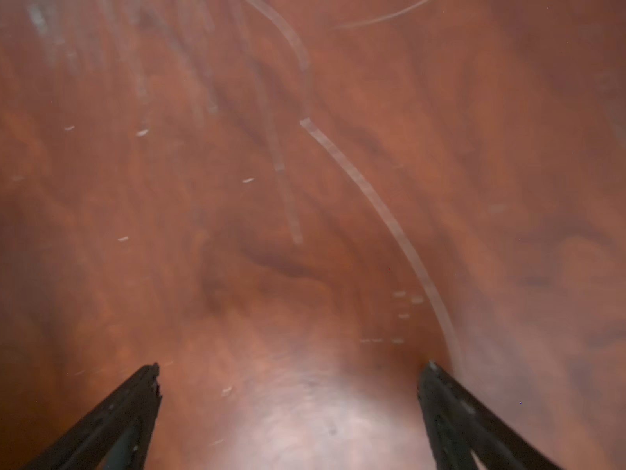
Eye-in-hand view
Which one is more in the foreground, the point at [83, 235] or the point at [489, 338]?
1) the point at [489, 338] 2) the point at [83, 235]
1

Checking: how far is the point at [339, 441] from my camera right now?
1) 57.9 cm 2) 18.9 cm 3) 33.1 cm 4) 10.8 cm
4

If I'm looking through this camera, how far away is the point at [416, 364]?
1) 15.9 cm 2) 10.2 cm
2

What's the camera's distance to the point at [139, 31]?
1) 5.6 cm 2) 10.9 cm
2

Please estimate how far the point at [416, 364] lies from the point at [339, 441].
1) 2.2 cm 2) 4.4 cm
2

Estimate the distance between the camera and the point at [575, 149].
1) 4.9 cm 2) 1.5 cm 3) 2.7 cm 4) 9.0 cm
4

